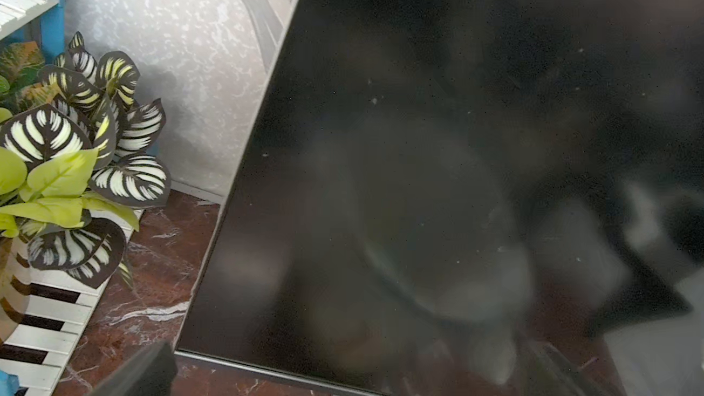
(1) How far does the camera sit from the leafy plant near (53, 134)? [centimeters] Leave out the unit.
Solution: 24.8
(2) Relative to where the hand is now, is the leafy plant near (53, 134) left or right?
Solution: left
